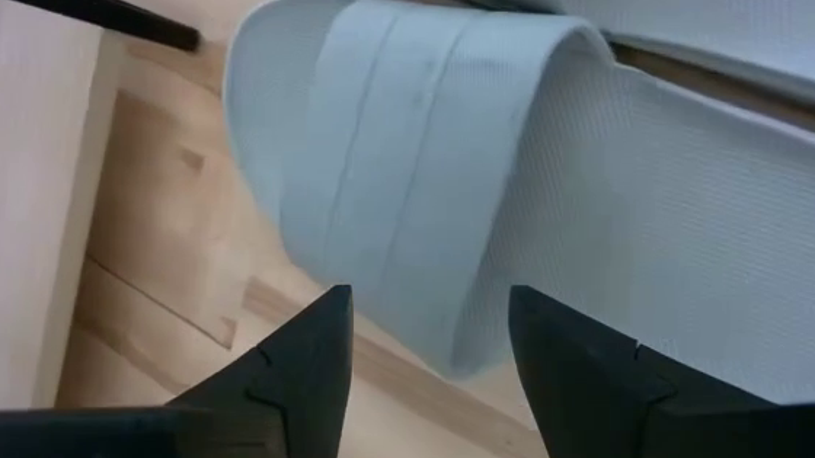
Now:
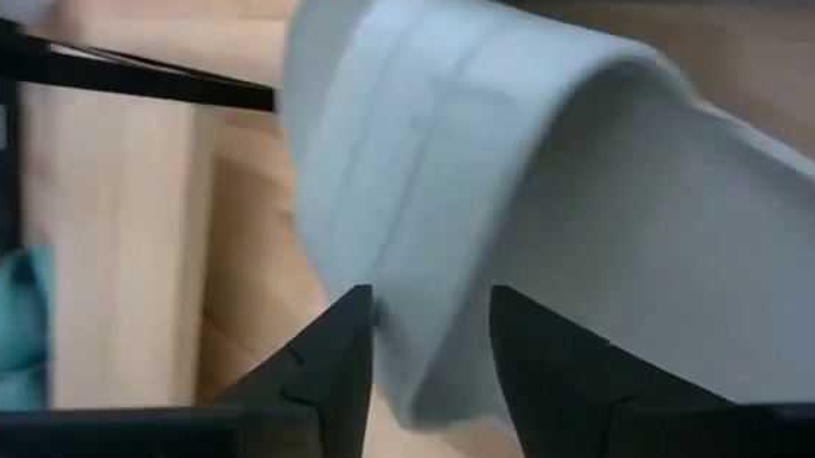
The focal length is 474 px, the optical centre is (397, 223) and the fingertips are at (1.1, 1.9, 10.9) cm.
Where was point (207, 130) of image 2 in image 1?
[114, 56]
